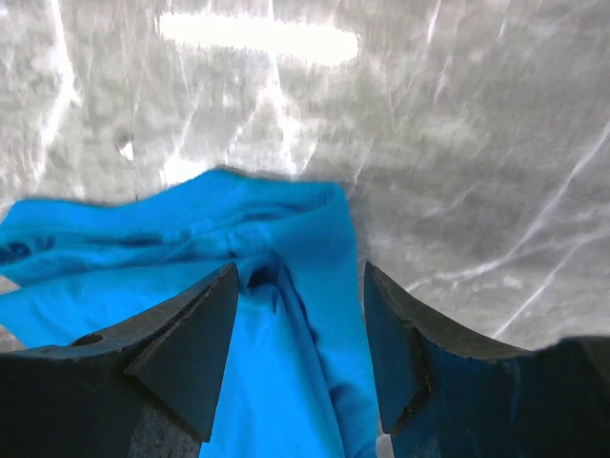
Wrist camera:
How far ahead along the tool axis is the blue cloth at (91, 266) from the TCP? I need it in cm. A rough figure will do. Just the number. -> 4
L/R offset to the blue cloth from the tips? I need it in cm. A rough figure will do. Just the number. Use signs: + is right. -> -12
